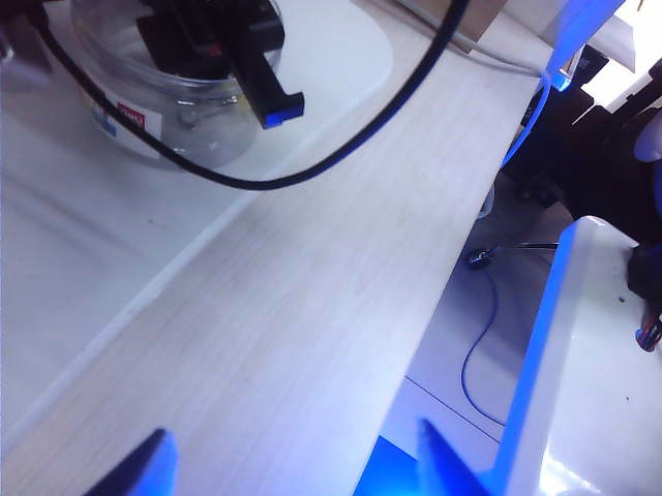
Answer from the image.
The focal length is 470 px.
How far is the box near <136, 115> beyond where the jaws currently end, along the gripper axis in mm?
roughly 166mm

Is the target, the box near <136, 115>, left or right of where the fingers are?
left

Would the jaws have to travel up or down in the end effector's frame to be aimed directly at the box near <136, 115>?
up

